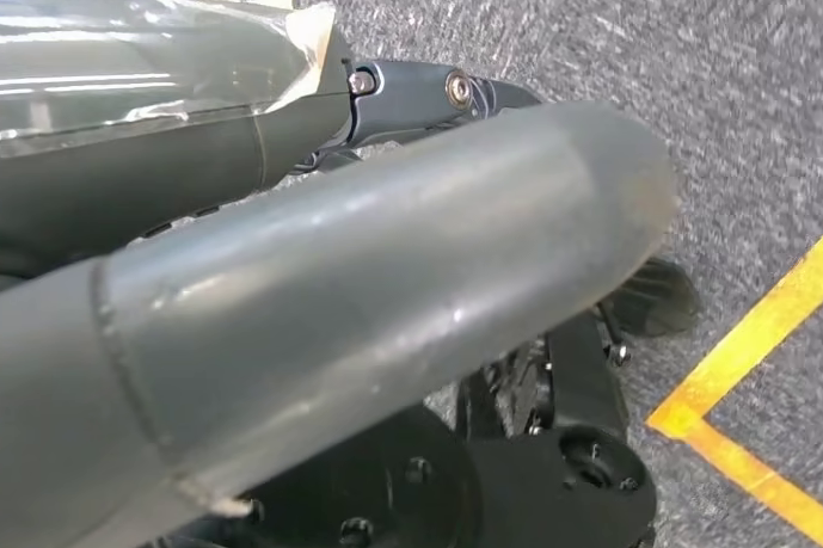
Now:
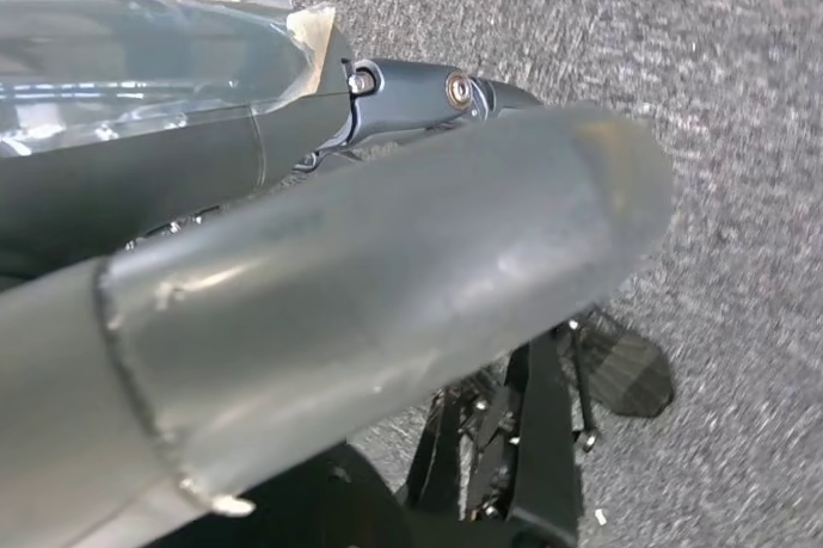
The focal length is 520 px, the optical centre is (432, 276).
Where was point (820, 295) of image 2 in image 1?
[798, 160]
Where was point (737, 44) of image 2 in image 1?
out of view
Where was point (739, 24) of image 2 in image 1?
out of view
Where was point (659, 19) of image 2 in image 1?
out of view
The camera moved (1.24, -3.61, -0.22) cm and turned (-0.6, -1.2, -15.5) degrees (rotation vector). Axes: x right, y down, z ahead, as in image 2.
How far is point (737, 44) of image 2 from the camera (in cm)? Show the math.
In image 1: out of view, so can't triangulate
Depth ≈ 48.7 cm
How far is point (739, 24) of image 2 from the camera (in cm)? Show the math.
In image 1: out of view, so can't triangulate
Depth ≈ 48.4 cm
